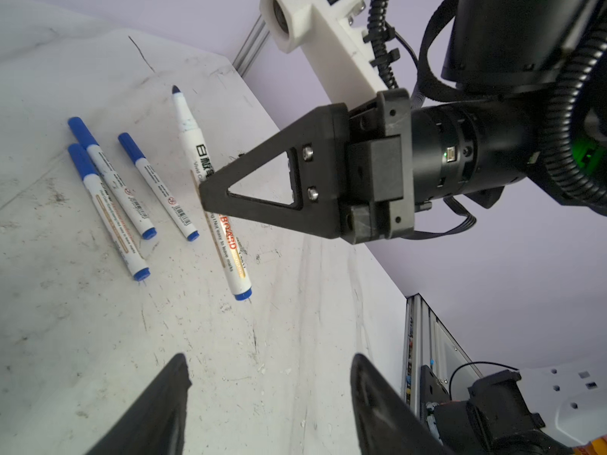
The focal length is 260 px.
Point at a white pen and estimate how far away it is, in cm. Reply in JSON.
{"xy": [130, 204], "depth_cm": 25.2}
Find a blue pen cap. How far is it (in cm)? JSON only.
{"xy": [132, 150], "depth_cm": 29.0}
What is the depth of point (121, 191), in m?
0.253
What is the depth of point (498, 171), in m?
0.153
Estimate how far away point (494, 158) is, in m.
0.148
